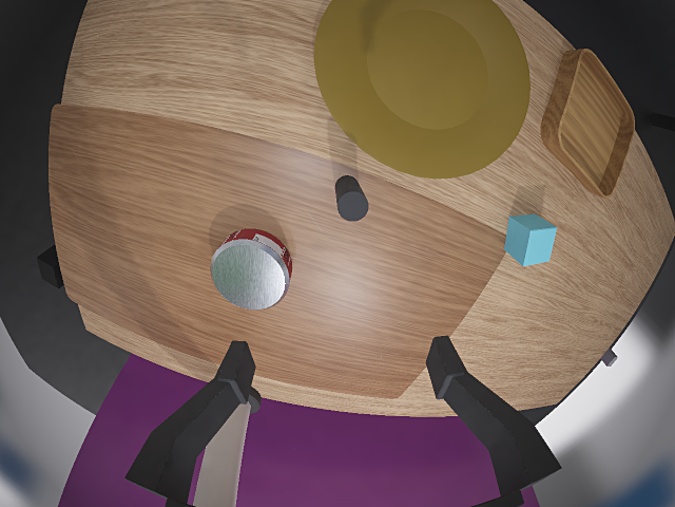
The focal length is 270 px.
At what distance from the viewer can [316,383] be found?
1.286 feet

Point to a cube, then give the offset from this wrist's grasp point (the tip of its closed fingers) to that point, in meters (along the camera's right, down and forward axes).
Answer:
[529, 239], offset (0.206, -0.061, 0.123)

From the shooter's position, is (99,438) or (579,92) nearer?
(579,92)

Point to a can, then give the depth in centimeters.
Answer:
(252,269), 25.1 centimeters

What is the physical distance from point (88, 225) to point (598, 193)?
69.4cm

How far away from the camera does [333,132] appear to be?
0.749 feet

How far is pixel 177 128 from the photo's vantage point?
0.21 metres

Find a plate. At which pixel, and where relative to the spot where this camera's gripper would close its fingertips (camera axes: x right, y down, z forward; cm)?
(424, 81), offset (7.9, -20.4, 8.9)

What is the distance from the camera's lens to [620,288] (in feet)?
1.16

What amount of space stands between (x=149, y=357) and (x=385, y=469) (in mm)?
626

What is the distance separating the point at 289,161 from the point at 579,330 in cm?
64.5

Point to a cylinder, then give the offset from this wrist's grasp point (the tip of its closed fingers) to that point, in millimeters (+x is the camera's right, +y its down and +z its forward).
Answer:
(350, 199), offset (8, -86, 80)

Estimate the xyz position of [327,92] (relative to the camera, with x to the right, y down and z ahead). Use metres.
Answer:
(-0.008, -0.135, 0.196)

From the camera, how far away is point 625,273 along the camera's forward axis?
0.33 metres

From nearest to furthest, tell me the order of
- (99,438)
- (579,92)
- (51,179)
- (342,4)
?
(342,4) < (579,92) < (51,179) < (99,438)

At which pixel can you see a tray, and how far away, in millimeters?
[589,123], 208 millimeters

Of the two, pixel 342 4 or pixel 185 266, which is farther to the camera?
pixel 185 266

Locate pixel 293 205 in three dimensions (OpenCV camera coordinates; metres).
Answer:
(-0.043, -0.048, 0.259)

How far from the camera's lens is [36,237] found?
113.7cm

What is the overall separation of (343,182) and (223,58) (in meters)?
0.17

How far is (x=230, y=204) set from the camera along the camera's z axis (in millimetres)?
255

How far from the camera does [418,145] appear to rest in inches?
8.87
